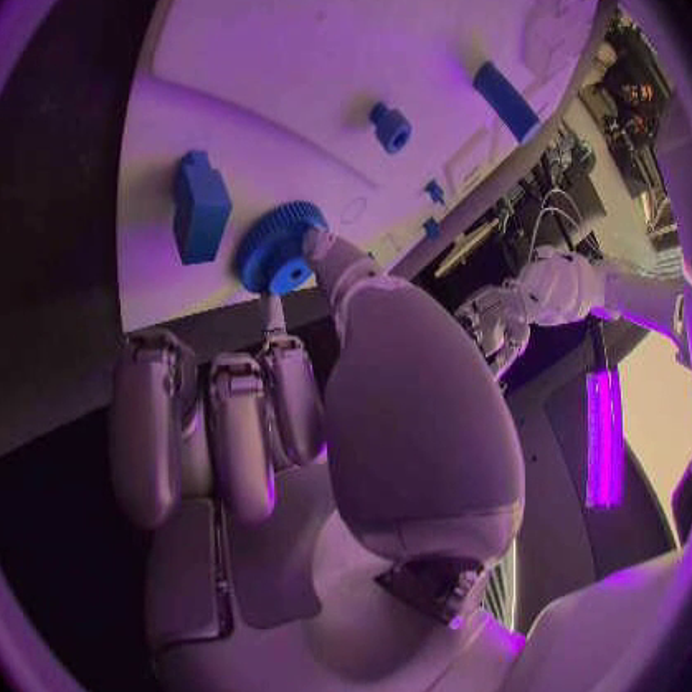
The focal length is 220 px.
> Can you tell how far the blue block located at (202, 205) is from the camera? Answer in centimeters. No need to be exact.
5 centimeters
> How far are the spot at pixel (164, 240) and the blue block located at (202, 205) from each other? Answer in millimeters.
45 millimeters
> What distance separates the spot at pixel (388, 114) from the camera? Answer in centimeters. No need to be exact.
7 centimeters
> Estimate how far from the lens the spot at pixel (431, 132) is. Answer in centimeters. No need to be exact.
11 centimeters
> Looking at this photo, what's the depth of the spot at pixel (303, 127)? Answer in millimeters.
62 millimeters
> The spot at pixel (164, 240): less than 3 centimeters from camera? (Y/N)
N
